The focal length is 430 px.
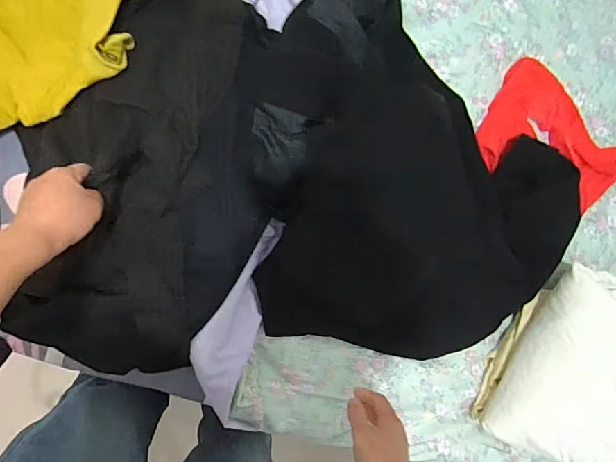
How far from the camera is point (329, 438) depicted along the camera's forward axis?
0.634 m

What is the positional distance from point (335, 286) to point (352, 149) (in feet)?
0.623

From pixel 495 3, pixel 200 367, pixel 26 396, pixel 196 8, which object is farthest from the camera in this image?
pixel 26 396

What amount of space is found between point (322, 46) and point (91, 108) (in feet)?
0.932

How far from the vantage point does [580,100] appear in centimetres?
65.7

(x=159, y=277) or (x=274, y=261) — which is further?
(x=274, y=261)

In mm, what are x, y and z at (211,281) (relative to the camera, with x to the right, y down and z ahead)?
(-124, 65, 552)

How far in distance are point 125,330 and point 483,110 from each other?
1.917ft

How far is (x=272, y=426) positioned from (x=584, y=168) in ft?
1.983

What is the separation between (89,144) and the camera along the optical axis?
1.554ft

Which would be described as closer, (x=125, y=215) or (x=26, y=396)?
(x=125, y=215)

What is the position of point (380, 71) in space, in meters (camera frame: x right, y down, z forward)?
(0.097, -0.214, 0.573)

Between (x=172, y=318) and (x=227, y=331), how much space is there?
2.84 inches

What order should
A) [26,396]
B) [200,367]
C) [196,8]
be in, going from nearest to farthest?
[196,8], [200,367], [26,396]

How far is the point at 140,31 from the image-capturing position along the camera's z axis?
49.3cm

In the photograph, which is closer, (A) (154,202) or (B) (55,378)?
(A) (154,202)

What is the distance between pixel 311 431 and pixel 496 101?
559 millimetres

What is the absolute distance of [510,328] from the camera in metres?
0.676

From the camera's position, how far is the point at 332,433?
24.93 inches

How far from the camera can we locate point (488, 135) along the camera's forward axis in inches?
24.69

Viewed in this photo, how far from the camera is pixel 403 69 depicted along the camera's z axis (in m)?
0.584

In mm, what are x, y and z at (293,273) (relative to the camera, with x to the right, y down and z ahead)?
(-20, 59, 596)

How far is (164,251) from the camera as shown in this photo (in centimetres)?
52.8
